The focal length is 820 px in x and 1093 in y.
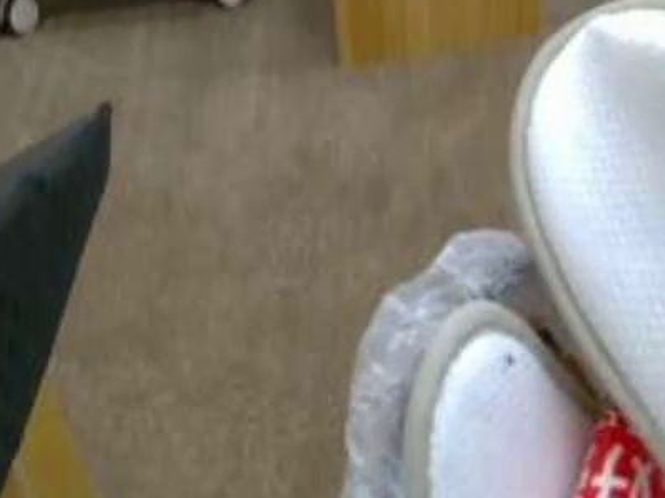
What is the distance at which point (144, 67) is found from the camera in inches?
38.75

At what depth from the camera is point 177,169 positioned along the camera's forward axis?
0.859 metres

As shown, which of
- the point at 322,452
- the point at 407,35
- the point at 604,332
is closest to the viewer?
the point at 604,332

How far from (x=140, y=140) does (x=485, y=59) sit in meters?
0.391

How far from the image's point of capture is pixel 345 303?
2.338 feet

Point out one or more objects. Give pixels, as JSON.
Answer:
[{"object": "smaller slipper", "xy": [494, 487]}]

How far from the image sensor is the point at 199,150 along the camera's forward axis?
874 mm

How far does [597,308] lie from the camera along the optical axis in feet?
0.964

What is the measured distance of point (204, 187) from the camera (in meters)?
0.834

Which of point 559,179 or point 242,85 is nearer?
point 559,179

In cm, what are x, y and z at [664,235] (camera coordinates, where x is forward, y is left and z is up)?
(28.8, -12.0, 0.4)

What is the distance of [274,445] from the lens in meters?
0.634

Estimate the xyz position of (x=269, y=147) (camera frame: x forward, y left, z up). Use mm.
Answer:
(863, 66, 82)

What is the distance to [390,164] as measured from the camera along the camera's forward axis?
0.818 m

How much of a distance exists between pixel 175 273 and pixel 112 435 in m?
0.143

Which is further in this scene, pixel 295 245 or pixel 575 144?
pixel 295 245

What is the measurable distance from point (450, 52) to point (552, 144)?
619mm

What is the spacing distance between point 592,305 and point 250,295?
1.543ft
